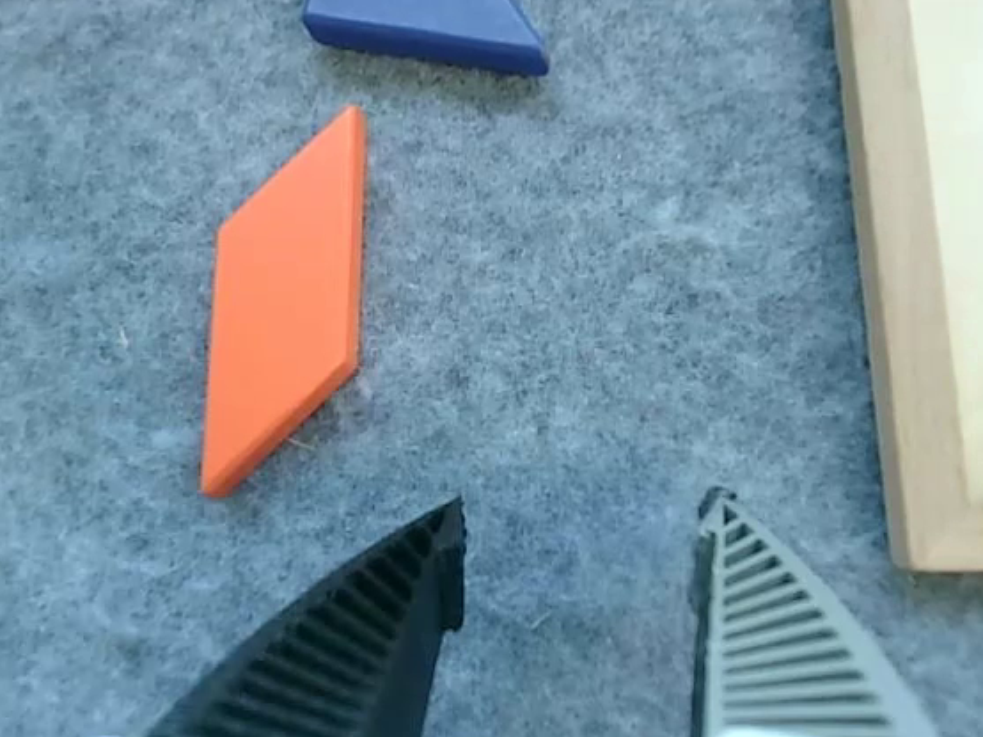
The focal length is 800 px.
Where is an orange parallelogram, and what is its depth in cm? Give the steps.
Location: (288, 258)
Opposite edges: (214, 297), (359, 306)
Size in pixels = √((359 − 214)² + (306 − 297)²) = 145 px
True size ≈ 2.6 cm
Depth = focal length × true size / size in pixels = 800 × 2.6 / 145 = 14.3 cm
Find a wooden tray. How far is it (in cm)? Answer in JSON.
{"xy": [950, 63], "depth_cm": 13.8}
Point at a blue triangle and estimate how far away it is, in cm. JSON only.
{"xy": [456, 22], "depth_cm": 14.4}
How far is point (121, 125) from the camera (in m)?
0.16
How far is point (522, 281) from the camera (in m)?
0.14
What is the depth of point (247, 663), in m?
0.09
